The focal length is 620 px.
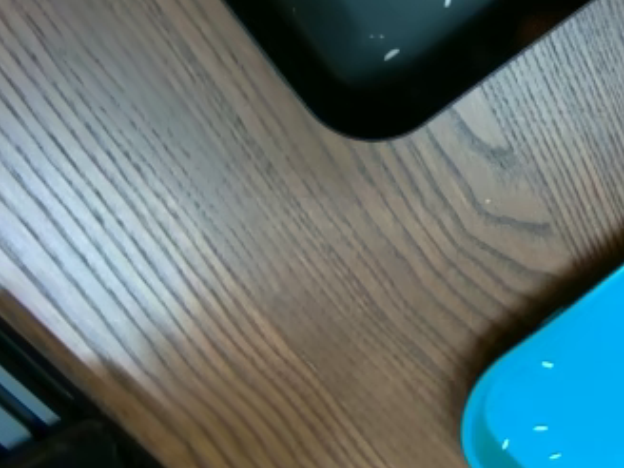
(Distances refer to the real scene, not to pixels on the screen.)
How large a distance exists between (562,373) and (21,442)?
226mm

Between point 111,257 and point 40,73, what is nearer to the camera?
point 40,73

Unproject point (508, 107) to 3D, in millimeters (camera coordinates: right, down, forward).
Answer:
(75, -48, 226)

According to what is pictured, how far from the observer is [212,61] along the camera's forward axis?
0.223m

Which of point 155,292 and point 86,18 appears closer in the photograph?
point 86,18

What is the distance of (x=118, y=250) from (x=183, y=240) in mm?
25

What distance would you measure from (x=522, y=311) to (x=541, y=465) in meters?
0.088

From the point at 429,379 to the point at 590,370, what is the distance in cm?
7.5

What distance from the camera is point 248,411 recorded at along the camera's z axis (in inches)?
11.12

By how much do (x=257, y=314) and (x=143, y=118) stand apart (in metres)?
0.089

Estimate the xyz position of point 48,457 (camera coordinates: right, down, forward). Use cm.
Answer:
(-3.3, 2.9, 8.5)

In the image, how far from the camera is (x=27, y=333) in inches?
10.48

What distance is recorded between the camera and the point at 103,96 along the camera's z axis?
9.00 inches

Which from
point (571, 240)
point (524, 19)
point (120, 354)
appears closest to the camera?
point (524, 19)

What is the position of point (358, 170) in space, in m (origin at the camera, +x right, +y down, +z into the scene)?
(0.018, -0.024, 0.238)

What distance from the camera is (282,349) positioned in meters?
0.269

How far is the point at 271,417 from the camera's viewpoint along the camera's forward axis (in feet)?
0.930

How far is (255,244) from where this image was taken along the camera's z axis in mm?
250

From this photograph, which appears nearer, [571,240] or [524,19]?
[524,19]

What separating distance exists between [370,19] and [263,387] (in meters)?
0.160

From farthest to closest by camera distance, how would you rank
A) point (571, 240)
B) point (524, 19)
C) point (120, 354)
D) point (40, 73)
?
point (120, 354), point (571, 240), point (40, 73), point (524, 19)

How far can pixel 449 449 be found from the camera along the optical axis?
292 mm

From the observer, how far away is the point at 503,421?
0.915ft
